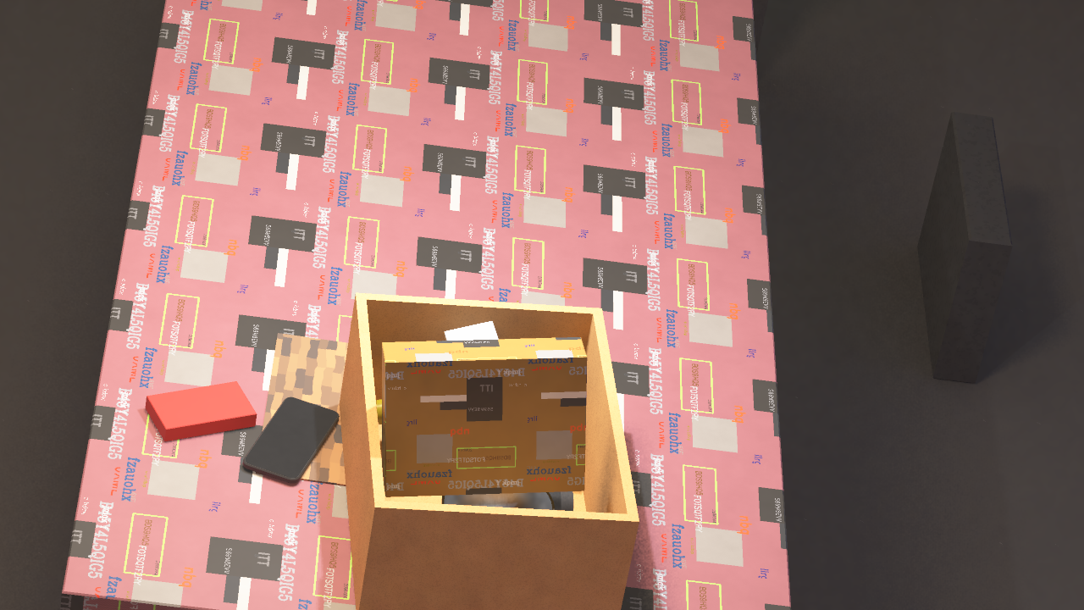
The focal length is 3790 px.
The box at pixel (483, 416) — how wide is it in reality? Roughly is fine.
0.2 m
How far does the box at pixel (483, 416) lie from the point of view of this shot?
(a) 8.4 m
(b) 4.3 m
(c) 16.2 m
b
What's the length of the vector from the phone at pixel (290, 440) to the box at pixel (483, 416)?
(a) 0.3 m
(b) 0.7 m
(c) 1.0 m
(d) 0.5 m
a
